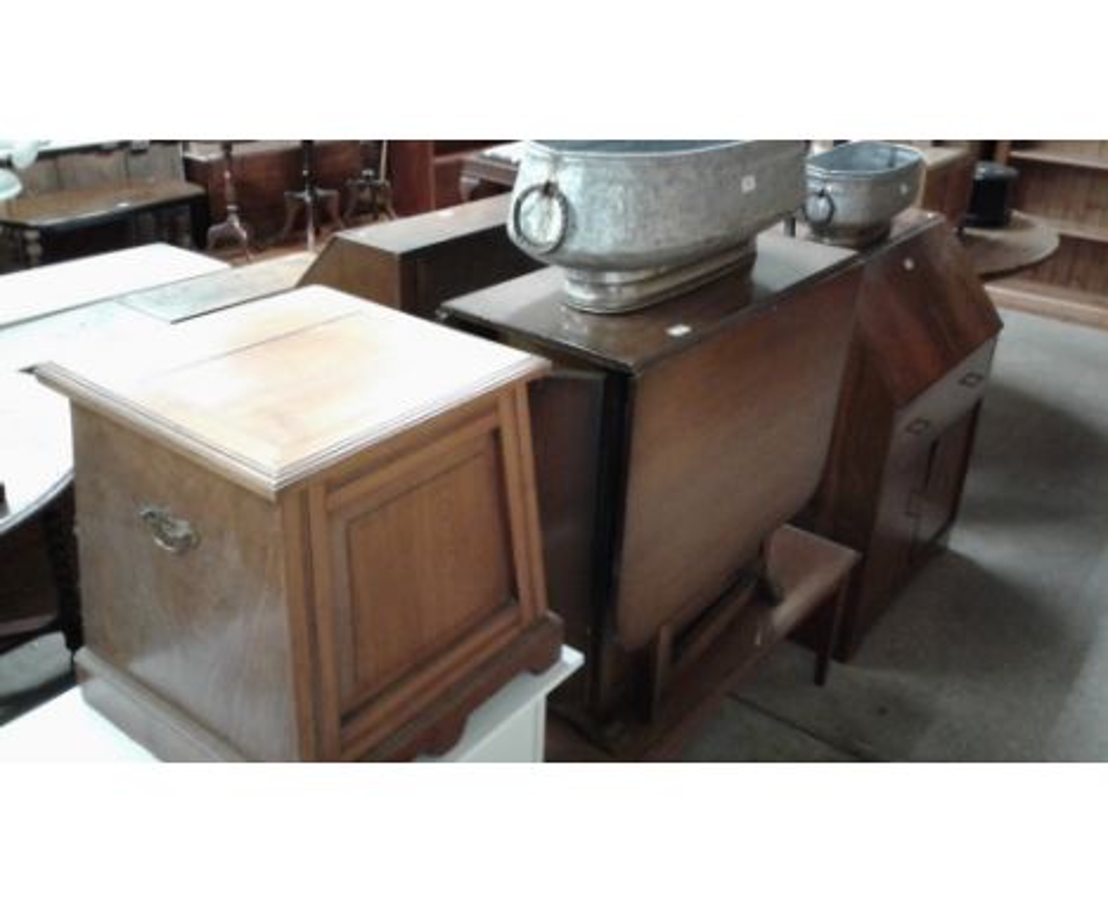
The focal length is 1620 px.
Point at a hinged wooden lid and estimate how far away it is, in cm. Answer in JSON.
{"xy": [290, 382], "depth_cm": 171.7}
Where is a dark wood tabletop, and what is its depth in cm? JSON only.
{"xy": [649, 323], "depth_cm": 224.7}
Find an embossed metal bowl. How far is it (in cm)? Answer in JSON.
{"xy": [649, 212], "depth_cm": 213.8}
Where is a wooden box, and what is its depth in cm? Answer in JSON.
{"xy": [304, 529], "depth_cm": 160.5}
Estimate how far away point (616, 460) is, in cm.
218.5
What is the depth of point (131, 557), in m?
1.777
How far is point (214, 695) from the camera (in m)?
1.751
